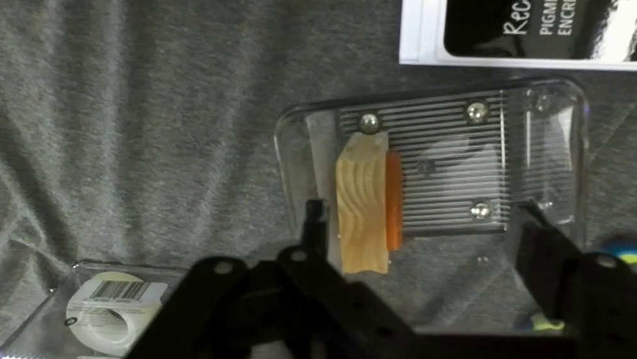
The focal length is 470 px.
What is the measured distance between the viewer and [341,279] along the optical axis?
105mm

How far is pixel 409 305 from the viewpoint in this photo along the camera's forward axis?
0.27 metres

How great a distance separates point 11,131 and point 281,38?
16.9 centimetres

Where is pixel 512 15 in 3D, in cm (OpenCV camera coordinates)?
(8.1, -6.9, 19.2)

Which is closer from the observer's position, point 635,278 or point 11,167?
point 635,278

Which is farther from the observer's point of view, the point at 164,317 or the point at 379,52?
the point at 379,52

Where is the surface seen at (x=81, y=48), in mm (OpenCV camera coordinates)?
(-124, -69, 251)

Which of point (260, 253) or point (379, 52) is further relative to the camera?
point (260, 253)

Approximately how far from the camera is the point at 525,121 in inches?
8.69

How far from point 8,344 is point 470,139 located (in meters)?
0.26

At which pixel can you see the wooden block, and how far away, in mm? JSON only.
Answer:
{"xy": [363, 207], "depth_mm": 189}

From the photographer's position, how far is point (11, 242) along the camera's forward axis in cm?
30.0

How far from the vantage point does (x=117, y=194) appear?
0.28 meters

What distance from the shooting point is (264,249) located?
0.27 metres

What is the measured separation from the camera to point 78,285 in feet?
0.96

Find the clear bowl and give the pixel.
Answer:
[544, 161]

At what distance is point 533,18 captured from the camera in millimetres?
191

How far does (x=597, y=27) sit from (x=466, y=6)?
0.06 metres

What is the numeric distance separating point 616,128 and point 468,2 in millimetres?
95
